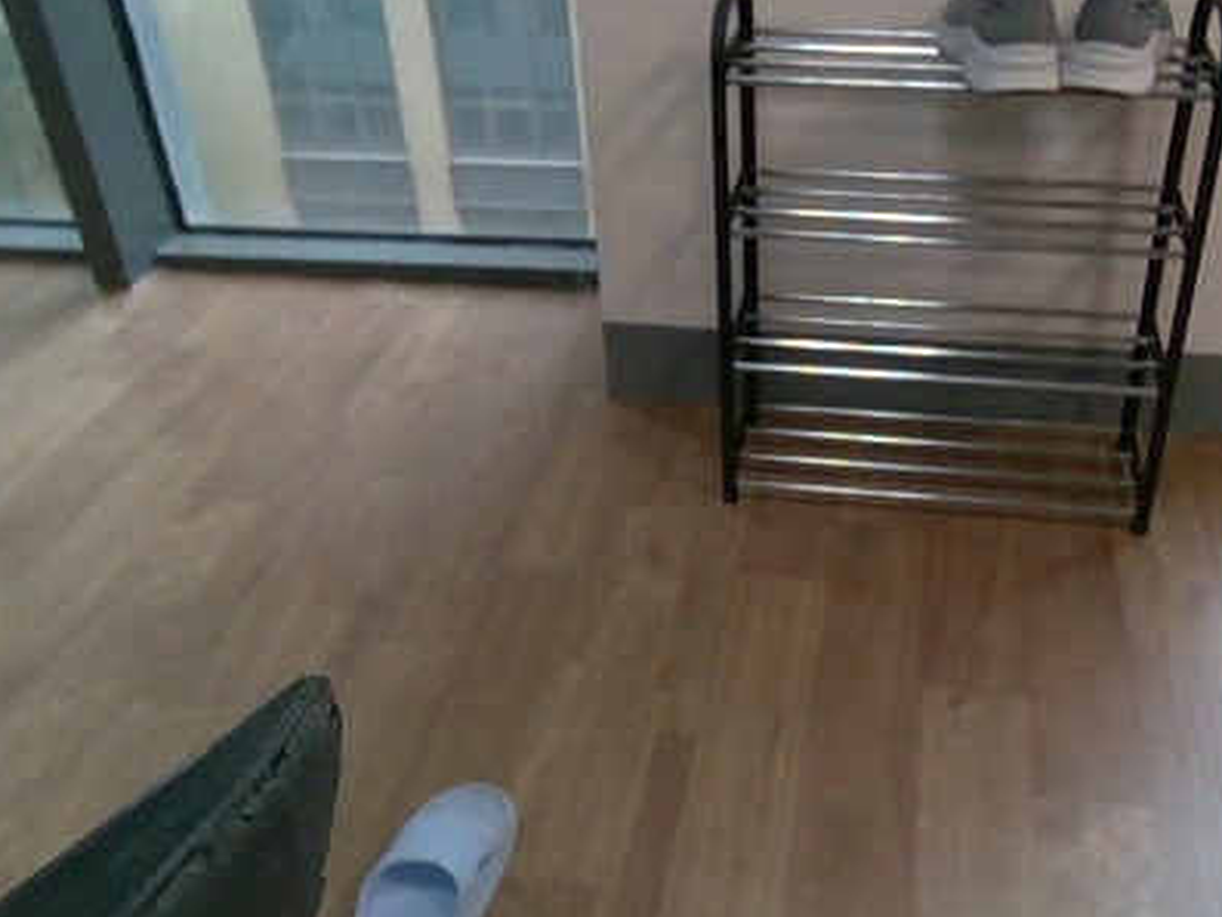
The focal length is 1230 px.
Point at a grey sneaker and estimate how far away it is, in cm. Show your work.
Position in the image: (1001, 29)
Edges: (942, 20), (1053, 20)
Apparent size = 1053 - 942 = 111 px
Physical size ≈ 11.1 cm
Depth = focal length · physical size / apparent size = 1230 · 11.1 / 111 = 123.0 cm
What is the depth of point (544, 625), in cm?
124.0
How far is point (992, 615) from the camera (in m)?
1.244
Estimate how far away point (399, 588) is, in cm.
129.3
